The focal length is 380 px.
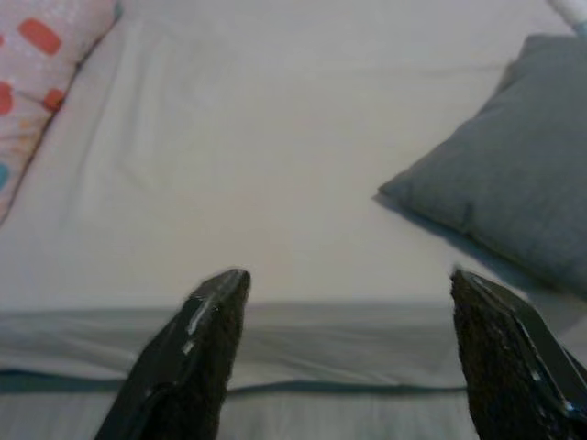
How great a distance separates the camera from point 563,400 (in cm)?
6.1

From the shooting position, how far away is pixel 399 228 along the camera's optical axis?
449 millimetres

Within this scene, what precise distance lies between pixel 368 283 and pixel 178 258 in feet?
0.728

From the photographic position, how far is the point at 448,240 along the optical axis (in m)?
0.432

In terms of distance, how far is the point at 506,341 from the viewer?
2.97 inches

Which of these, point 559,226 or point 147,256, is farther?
point 147,256

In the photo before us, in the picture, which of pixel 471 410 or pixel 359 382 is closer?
pixel 471 410

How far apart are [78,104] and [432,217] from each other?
0.616 meters

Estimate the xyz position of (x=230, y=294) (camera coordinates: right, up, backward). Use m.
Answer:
(-0.016, -0.019, -0.093)

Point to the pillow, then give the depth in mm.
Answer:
[514, 175], 381 mm

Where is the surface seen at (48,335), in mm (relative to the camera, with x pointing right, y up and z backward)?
(-291, -136, -435)

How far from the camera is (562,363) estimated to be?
0.067 meters

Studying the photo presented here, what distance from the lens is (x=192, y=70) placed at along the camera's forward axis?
0.686m

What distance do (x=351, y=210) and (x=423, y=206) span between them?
87 millimetres

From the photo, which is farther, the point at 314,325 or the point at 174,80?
the point at 174,80

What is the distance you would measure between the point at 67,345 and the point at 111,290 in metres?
0.096

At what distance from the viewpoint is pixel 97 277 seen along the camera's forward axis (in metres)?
0.436

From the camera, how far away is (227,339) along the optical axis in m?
0.093
